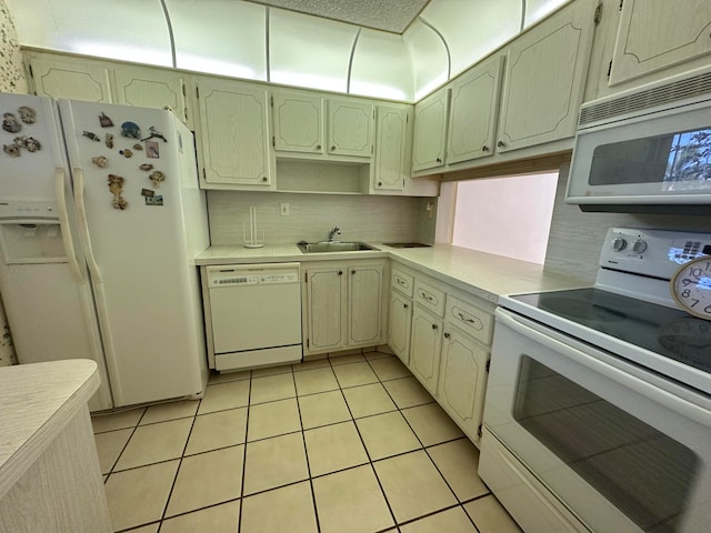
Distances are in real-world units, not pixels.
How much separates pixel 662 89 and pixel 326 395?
216 centimetres

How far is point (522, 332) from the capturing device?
1059 millimetres

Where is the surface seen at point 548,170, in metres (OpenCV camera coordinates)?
(1.18, -0.59, 1.72)

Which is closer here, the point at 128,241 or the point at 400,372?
the point at 128,241

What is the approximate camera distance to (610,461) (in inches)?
32.8

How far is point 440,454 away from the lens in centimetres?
151

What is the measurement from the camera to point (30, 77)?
1718 mm

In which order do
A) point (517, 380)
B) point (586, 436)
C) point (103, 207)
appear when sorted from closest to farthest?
point (586, 436)
point (517, 380)
point (103, 207)

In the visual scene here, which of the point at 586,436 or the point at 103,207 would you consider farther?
the point at 103,207

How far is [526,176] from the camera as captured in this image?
1971 millimetres

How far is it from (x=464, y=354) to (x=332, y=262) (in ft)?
3.80

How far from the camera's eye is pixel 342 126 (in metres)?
2.29

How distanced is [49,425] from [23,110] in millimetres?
1592

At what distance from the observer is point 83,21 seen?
5.90 ft

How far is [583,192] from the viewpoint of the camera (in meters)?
1.16

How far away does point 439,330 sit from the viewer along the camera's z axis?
166 centimetres

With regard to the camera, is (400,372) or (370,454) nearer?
(370,454)

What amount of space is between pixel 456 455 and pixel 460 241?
1.78m

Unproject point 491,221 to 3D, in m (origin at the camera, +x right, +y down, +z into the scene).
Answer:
(1.15, -0.38, 2.39)

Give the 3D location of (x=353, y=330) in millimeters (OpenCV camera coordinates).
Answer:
(-14, 536, 2371)

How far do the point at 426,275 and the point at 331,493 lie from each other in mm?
1232

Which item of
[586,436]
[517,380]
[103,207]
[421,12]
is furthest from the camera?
[421,12]

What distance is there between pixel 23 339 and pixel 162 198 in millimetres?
1066
